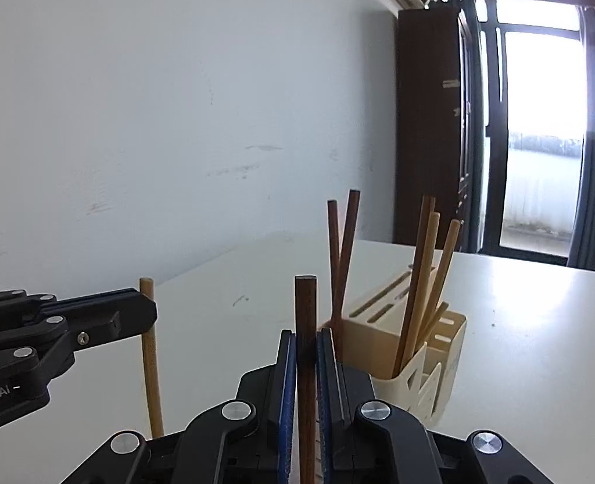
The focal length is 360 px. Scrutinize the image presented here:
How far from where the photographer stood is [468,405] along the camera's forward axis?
34.6cm

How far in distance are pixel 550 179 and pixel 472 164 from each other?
0.756 meters

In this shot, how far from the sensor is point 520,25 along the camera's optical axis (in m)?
2.060

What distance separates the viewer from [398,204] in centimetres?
212.2

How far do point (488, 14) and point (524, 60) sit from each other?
49.2cm

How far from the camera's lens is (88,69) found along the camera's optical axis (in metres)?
0.544

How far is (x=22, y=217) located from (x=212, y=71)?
0.574m

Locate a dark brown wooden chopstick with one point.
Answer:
[307, 459]

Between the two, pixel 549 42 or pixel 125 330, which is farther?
pixel 549 42

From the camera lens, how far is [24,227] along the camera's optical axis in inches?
19.50

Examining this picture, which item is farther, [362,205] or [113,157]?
[362,205]

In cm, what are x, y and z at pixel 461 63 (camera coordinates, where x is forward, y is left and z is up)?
(165.8, -89.5, 100.6)

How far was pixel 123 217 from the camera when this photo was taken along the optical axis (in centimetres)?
68.2

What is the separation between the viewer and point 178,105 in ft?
2.471

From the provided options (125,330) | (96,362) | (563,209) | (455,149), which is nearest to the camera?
(125,330)

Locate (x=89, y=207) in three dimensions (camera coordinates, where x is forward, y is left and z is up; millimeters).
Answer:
(610, 407, 71)

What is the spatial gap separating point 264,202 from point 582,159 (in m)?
2.461

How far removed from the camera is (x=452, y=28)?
1.610 m
